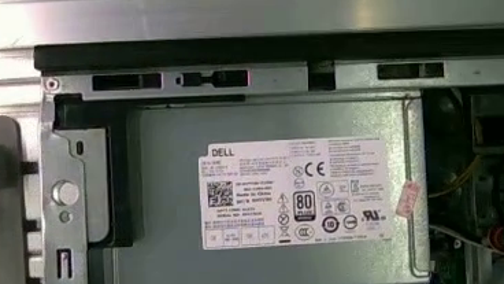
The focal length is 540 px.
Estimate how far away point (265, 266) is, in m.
0.218
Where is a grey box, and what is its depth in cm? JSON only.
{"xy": [166, 262], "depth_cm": 21.7}
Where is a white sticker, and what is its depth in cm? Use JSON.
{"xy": [300, 192], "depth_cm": 21.9}
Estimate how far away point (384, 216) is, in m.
0.220
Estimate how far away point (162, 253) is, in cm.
21.7
